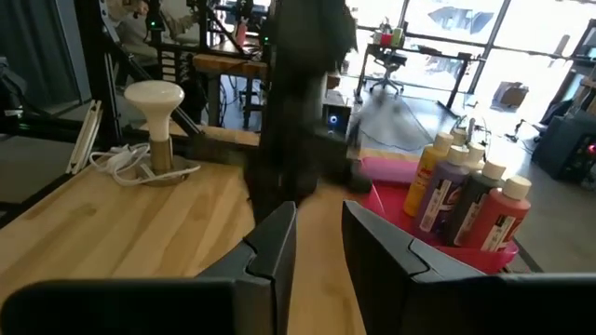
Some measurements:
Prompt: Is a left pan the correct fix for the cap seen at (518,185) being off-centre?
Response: no

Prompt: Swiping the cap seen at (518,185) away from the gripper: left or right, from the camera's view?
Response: right

